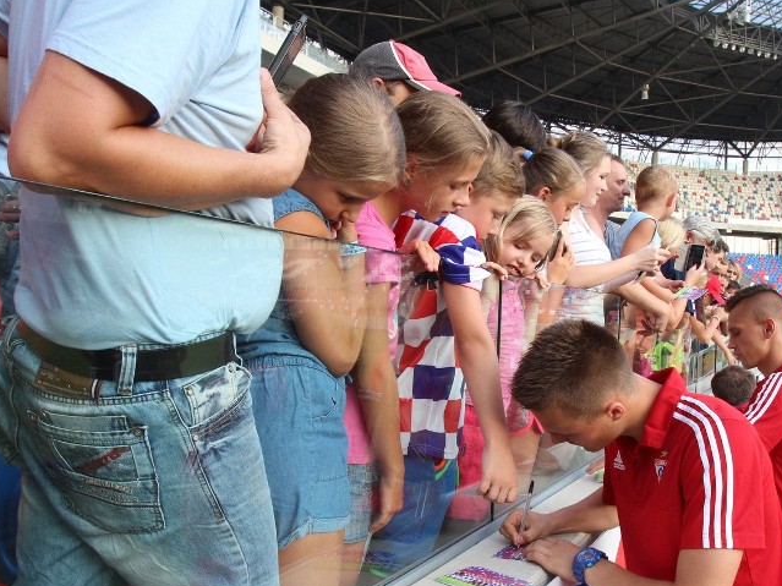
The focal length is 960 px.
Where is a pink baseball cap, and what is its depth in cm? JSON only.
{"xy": [398, 66], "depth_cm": 205.1}
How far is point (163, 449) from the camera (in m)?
1.073
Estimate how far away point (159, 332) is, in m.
1.079
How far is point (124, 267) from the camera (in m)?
1.057
